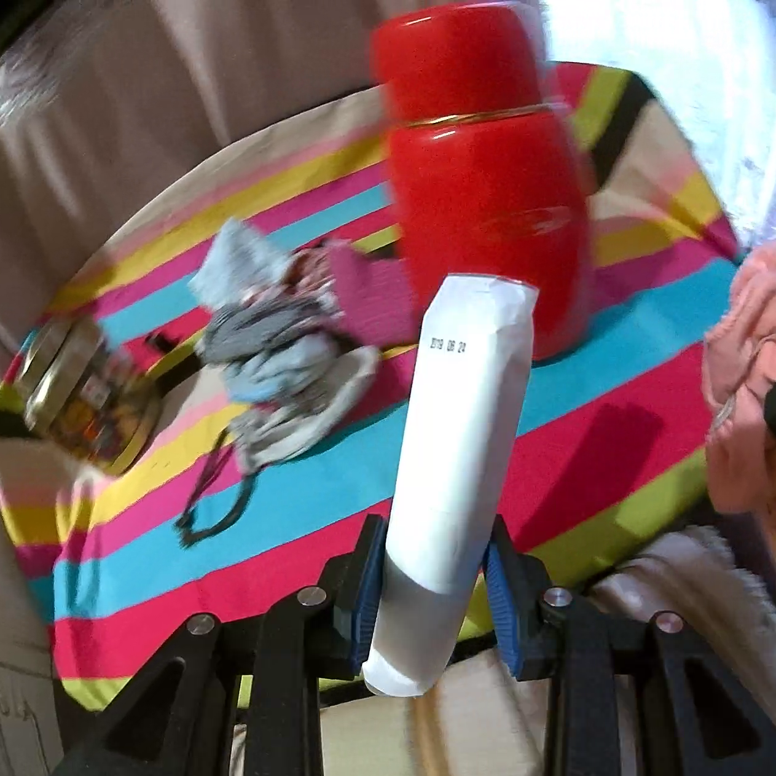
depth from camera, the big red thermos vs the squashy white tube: farther
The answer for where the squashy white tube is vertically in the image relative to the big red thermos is down.
